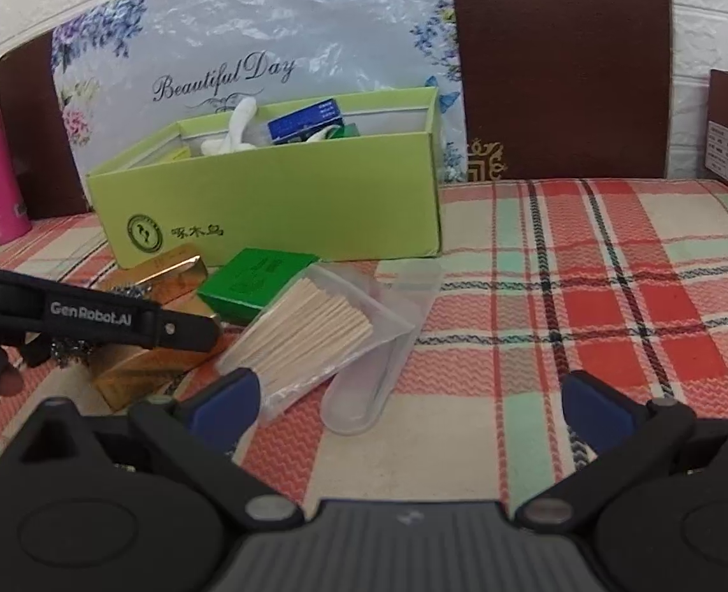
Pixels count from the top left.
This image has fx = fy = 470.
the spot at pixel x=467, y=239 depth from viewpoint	33.2cm
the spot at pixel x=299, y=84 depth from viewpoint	41.7cm
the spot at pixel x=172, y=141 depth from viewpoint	44.4cm
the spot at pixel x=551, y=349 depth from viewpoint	23.0cm
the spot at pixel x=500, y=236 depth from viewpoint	32.7cm
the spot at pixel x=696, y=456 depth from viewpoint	7.0cm
